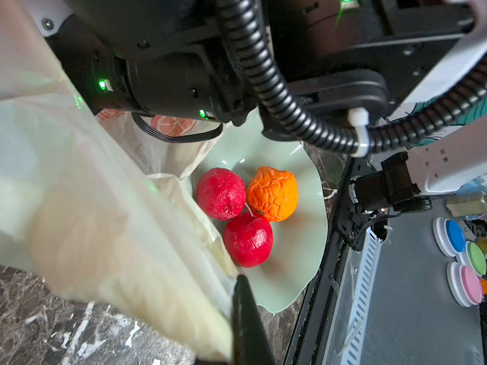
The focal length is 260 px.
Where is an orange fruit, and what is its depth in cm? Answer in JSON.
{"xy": [272, 193], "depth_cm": 31.6}
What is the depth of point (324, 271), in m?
0.399
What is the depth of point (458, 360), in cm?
50.4
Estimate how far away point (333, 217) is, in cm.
45.0
